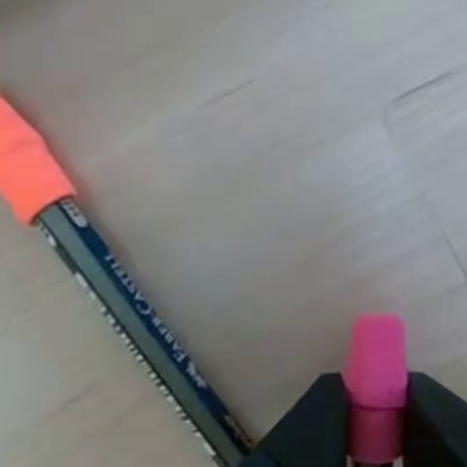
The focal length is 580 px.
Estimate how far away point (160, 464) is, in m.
0.111
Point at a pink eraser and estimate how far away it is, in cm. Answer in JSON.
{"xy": [377, 375], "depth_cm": 9.8}
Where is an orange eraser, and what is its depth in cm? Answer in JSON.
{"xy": [2, 144], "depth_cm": 9.7}
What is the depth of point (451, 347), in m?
0.111
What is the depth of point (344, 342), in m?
0.110
